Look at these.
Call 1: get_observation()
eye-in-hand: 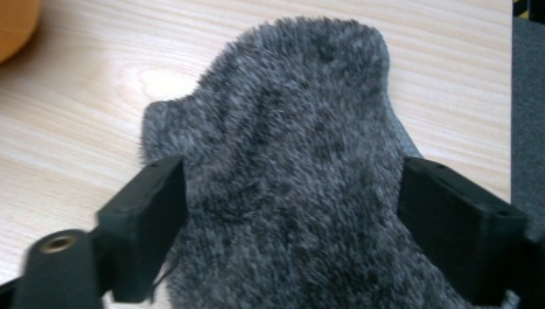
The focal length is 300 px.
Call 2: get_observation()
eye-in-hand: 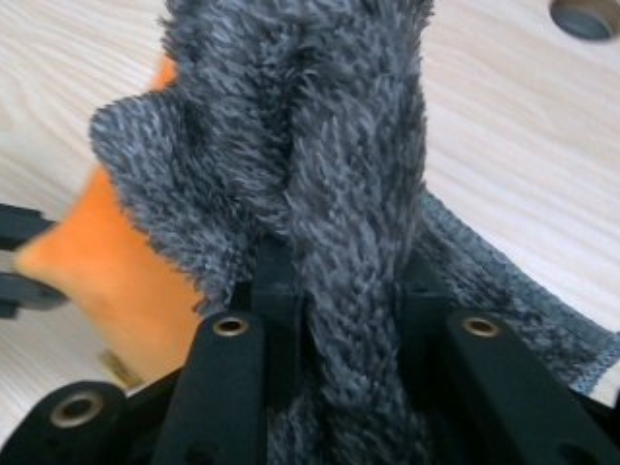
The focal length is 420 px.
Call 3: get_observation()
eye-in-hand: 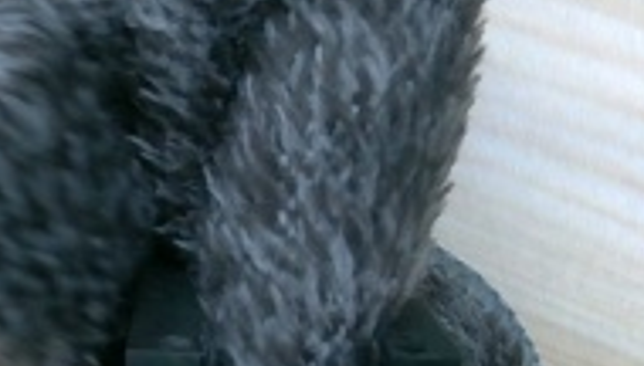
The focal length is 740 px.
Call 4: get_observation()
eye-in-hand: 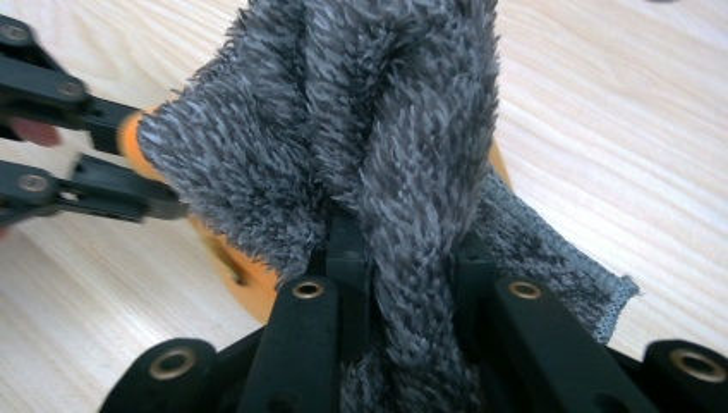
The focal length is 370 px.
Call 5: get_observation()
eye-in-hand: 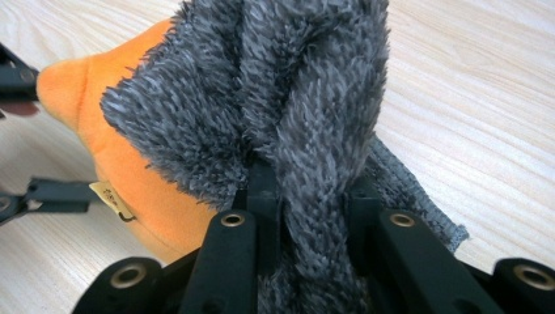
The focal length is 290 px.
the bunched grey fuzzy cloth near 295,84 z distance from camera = 77 mm
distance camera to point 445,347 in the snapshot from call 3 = 77 mm
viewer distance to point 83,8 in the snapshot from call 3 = 78 mm
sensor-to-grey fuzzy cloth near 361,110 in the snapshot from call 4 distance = 80 mm
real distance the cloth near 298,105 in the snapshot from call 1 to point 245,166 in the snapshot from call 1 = 35 mm
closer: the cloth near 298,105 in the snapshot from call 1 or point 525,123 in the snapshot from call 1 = the cloth near 298,105 in the snapshot from call 1
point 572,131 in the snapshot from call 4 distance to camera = 225 mm
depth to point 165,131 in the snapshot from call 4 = 83 mm
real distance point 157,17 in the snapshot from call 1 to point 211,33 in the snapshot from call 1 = 38 mm
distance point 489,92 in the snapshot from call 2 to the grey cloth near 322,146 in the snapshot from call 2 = 223 mm
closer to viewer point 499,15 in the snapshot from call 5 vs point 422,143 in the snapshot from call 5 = point 422,143 in the snapshot from call 5
